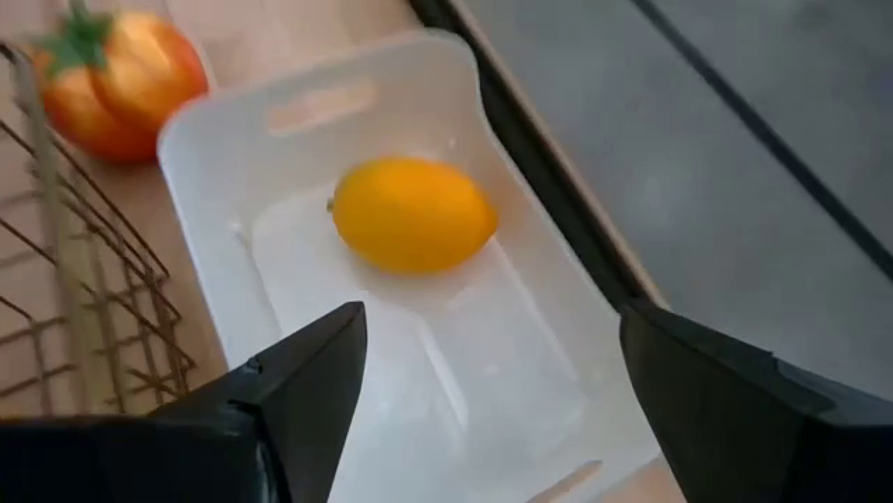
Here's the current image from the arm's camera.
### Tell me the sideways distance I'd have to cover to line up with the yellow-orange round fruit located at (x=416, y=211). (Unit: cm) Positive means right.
-2.4

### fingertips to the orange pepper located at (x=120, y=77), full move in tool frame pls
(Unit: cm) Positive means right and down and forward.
(-17.0, -5.8, 14.0)

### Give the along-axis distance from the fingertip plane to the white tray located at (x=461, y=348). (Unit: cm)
10.3

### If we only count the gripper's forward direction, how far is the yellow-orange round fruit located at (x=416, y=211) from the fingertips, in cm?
10.1

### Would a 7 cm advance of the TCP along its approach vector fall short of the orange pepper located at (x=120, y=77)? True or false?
true

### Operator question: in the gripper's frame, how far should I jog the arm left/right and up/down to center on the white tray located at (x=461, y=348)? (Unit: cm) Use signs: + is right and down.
(-0.4, 7.0)

